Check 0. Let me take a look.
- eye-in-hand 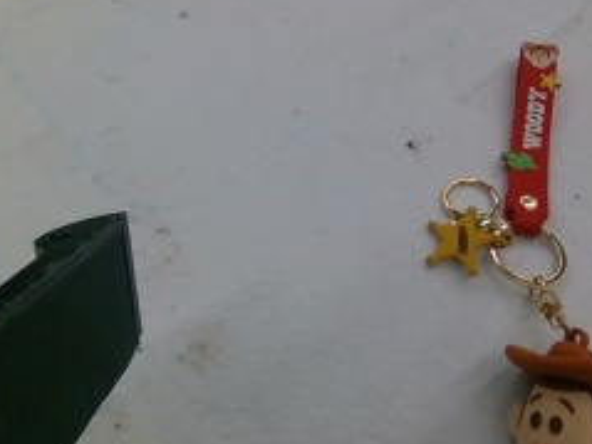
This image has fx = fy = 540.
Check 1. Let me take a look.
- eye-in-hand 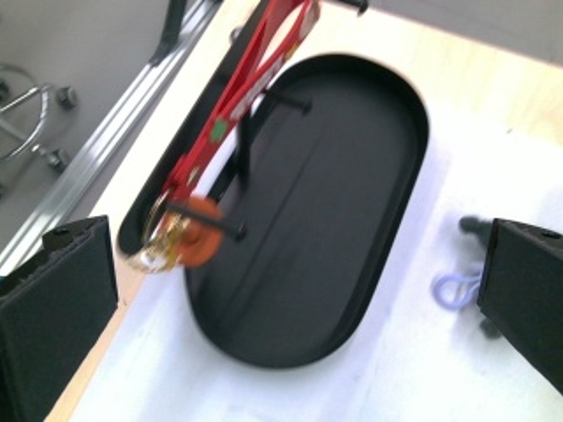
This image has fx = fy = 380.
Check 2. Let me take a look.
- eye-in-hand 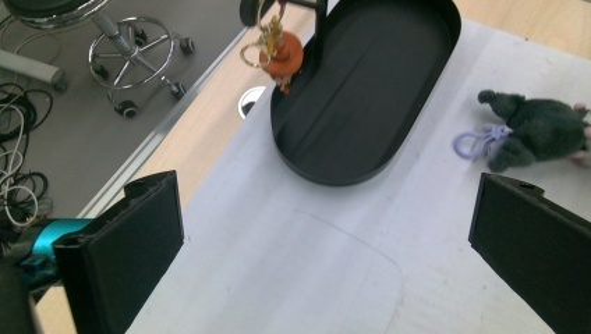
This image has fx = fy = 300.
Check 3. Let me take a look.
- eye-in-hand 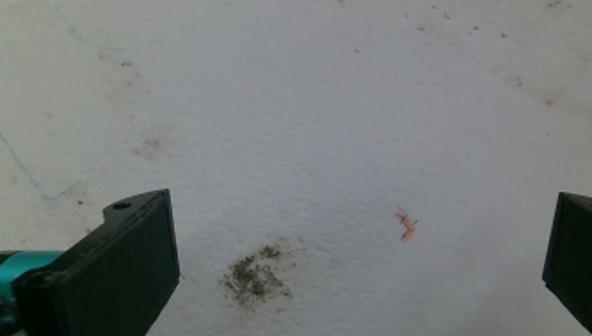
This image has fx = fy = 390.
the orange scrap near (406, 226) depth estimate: 5.4 inches
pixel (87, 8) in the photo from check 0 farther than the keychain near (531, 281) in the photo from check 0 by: 4.5 inches
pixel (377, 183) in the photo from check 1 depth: 14.2 inches
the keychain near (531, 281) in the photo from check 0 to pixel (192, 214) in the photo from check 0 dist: 5.5 inches
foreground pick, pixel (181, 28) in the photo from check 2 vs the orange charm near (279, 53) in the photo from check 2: the orange charm near (279, 53) in the photo from check 2
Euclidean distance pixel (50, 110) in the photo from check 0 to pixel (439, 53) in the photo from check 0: 7.8 inches
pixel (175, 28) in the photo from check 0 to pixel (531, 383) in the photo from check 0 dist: 9.8 inches
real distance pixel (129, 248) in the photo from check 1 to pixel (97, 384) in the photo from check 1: 8.1 inches
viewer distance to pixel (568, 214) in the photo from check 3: 3.3 inches
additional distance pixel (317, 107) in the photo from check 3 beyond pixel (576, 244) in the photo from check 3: 3.5 inches
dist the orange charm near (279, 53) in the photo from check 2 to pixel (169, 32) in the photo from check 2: 40.2 inches
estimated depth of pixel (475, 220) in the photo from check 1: 12.6 inches
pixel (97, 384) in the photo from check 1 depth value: 11.5 inches
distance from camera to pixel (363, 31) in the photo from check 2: 15.7 inches
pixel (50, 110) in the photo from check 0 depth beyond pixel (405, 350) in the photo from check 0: 3.1 inches
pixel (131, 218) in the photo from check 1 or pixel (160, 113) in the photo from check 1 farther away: pixel (160, 113) in the photo from check 1
